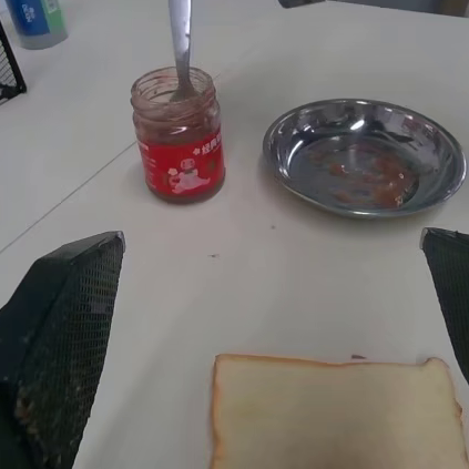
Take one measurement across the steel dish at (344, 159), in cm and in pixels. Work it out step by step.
True size ~ 13.6 cm
Edge pixels: (266, 159), (465, 159)
Size in pixels = 465 - 266 = 199 px
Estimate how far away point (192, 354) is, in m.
0.223
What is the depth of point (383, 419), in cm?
18.7
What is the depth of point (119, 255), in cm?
10.2
